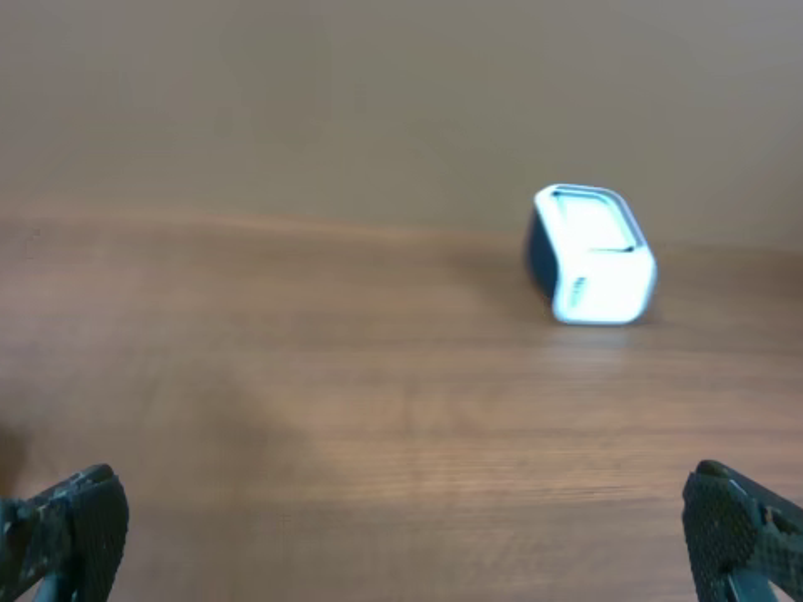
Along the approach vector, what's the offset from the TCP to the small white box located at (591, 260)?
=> 0.372 m
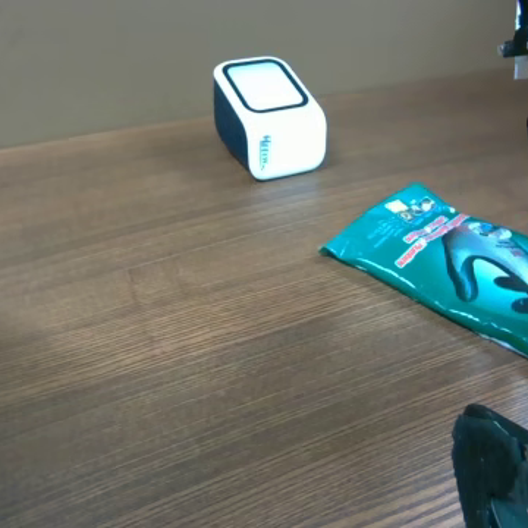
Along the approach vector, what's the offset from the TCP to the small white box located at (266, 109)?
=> 0.416 m
